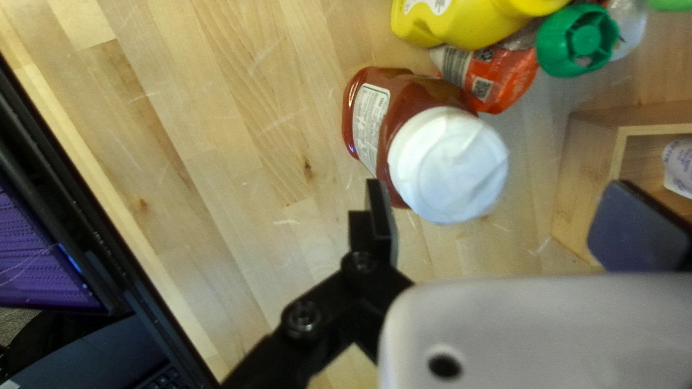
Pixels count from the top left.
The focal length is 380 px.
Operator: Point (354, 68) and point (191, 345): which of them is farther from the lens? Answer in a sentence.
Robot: Point (191, 345) is the farther one.
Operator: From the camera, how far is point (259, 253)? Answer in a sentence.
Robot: The depth is 13.2in.
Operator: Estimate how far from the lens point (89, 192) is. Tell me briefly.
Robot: Depth: 11.5in.
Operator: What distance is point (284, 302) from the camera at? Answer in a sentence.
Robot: It's roughly 14.2in from the lens.
